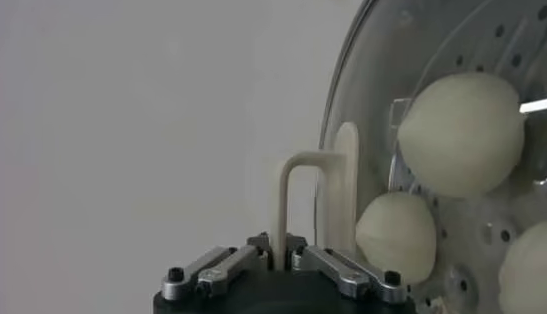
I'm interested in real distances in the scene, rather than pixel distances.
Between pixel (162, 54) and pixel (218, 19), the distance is 10.6 centimetres.
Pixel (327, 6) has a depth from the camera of 55.3 centimetres.
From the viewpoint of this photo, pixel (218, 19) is 53.0 centimetres away.
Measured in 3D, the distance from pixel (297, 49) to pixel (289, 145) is 15.7 centimetres.
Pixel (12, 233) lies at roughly 47.8 centimetres from the camera.
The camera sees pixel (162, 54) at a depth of 51.8 centimetres.
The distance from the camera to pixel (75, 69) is 49.8 centimetres.
